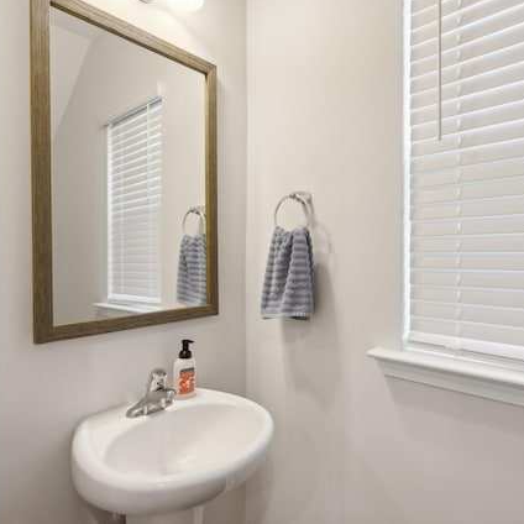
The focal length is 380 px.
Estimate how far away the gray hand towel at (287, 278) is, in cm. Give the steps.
Edge pixels: (288, 230), (288, 318)
Real span ≈ 29.2 cm
Span in the image = 318 - 230 = 88 px
Distance from the camera = focal length × real span / span in the image = 380 × 29.2 / 88 = 126.1 cm
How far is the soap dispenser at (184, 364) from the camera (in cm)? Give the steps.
Edge pixels: (184, 338), (184, 397)
Real span ≈ 19.1 cm
Span in the image = 397 - 338 = 59 px
Distance from the camera = focal length × real span / span in the image = 380 × 19.1 / 59 = 123.0 cm
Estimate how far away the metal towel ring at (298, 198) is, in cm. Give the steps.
Edge pixels: (273, 211), (314, 211)
Real span ≈ 14.1 cm
Span in the image = 314 - 273 = 41 px
Distance from the camera = focal length × real span / span in the image = 380 × 14.1 / 41 = 130.7 cm
